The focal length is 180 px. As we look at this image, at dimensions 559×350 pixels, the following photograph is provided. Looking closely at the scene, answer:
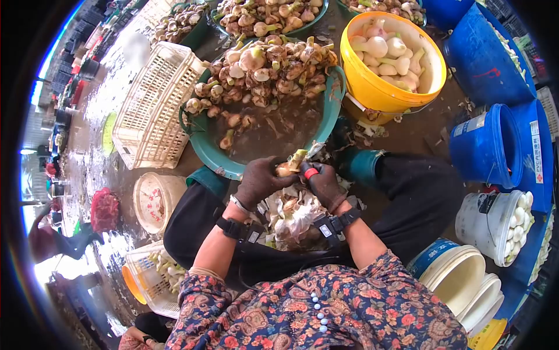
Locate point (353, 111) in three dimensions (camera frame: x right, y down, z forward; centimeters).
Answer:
(23.7, -26.7, 66.7)

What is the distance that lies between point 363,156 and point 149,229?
899 millimetres

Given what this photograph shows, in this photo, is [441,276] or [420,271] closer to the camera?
[441,276]

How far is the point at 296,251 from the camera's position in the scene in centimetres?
54.9

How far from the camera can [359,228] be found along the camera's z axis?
341 mm

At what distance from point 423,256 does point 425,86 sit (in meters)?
0.558

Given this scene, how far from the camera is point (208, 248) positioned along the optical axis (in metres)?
0.294

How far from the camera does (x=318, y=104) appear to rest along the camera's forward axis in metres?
0.600

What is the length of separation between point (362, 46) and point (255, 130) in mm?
450

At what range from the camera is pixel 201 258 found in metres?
0.286

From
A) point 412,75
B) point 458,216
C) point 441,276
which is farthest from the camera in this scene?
point 458,216

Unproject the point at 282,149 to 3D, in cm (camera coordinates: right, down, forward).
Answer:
(-4.3, -9.4, 61.0)

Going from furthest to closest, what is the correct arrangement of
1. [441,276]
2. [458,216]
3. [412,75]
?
1. [458,216]
2. [412,75]
3. [441,276]

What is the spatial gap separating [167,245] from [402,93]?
68.2cm

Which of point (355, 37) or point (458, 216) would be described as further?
point (458, 216)

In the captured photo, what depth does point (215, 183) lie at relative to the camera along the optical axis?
53.1cm

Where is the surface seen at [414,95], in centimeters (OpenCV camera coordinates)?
(28.6, -19.4, 32.4)

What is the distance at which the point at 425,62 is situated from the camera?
1.218 feet

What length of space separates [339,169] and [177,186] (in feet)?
2.141

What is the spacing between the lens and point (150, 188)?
65.0 cm

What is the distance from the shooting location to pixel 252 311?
0.581 feet

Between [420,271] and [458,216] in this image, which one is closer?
[420,271]

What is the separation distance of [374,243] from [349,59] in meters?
0.422
